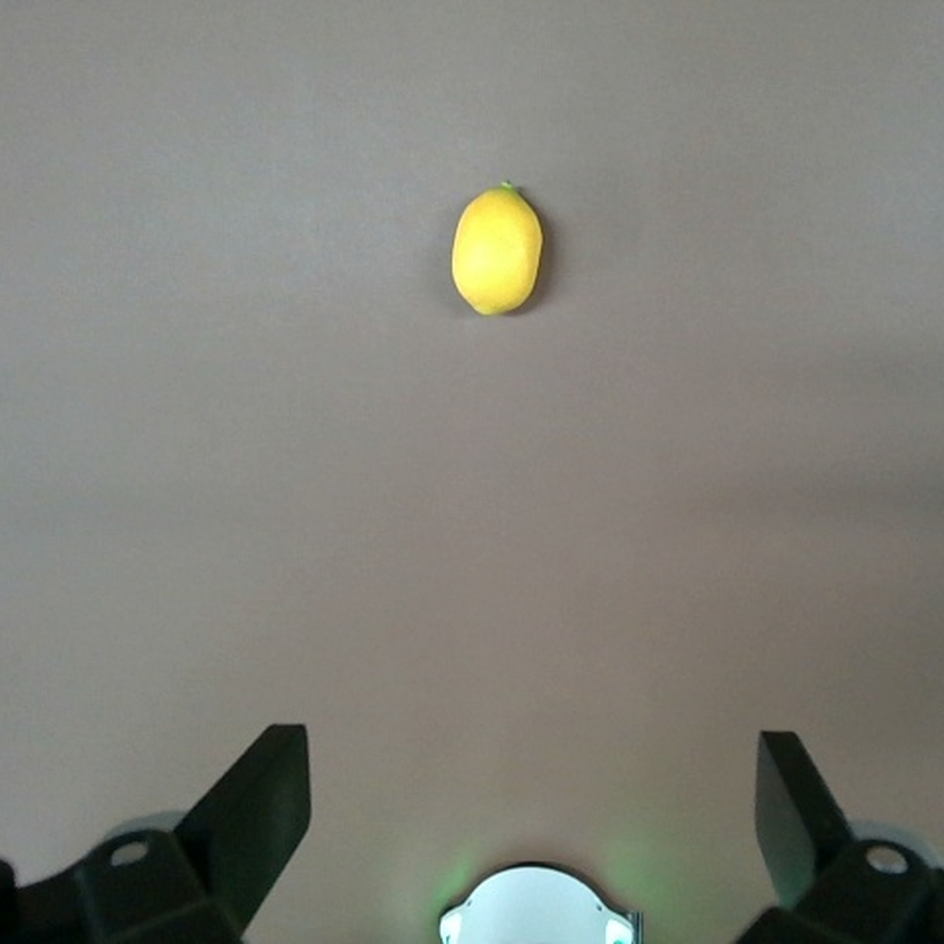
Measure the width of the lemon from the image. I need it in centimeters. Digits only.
6.3

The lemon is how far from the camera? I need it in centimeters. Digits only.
52.7

